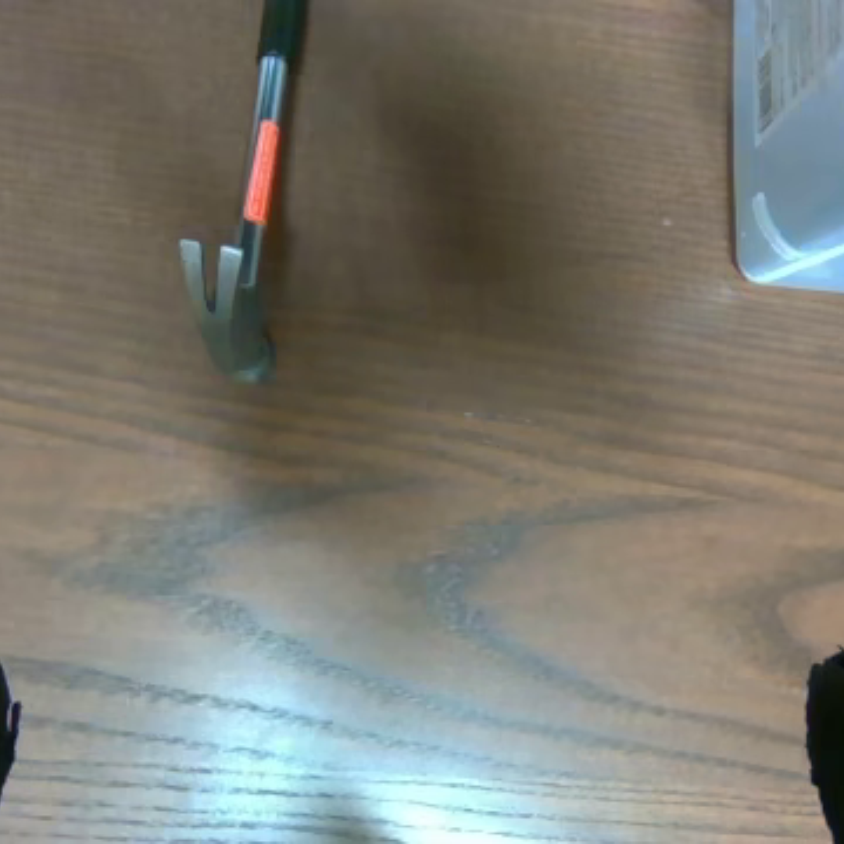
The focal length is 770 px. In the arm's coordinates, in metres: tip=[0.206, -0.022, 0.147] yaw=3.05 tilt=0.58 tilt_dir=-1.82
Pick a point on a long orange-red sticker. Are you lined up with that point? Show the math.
Long orange-red sticker: at (263, 177)
Spot straight below the gripper: (379, 583)
Gap right in the image ≈ -0.040 m
Gap up in the image ≈ 0.125 m
Image right, in the arm's axes = (cos(yaw), sin(yaw)) = (cos(3.05), sin(3.05)) = (-0.996, 0.091)
Image up, in the arm's axes = (-sin(yaw), cos(yaw)) = (-0.091, -0.996)
Move = gap right · image right + gap up · image up = -0.040 · (-0.996, 0.091) + 0.125 · (-0.091, -0.996) = (0.028, -0.128) m
Target = tip + move = (0.206, -0.022) + (0.028, -0.128) = (0.234, -0.150) m
Distance to move = √(0.028² + (-0.128)²) = 0.131 m
Lined up (within 0.02 m)? 0.131 ≥ 0.02, so no
